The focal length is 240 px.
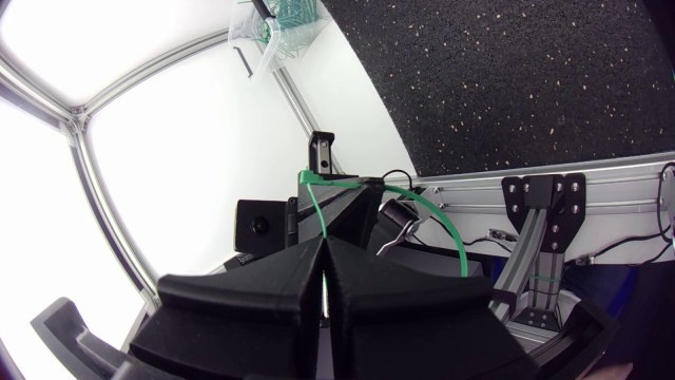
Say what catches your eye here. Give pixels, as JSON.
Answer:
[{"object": "transparent bin", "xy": [282, 24]}]

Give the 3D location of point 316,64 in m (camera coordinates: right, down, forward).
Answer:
(-0.030, -0.324, 0.633)

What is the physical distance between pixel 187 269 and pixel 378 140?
27.94 inches

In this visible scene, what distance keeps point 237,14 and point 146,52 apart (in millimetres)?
343

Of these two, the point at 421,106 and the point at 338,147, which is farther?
the point at 338,147

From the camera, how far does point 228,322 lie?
3.8 centimetres

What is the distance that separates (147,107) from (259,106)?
40.3cm

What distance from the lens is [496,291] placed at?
0.180 meters

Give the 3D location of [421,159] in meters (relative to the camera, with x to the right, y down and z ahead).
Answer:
(0.206, -0.040, 0.499)

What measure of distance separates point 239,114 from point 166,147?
0.272m

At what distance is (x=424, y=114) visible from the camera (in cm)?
42.9

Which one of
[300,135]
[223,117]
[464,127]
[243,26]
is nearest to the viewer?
[464,127]

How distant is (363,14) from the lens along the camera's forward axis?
39.5 cm

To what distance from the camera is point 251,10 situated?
502mm

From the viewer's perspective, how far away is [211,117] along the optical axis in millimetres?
704

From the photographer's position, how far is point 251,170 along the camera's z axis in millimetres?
760

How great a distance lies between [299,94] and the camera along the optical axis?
793mm

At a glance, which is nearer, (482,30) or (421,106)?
(482,30)
